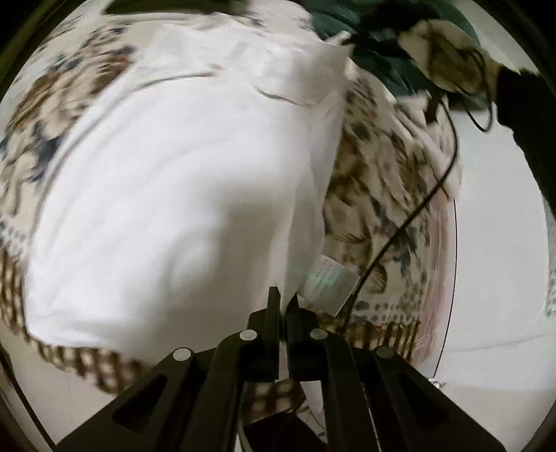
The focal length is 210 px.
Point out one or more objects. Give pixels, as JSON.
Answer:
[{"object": "white garment", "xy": [167, 195]}]

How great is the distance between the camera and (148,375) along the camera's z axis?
0.155ft

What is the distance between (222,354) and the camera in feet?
0.205
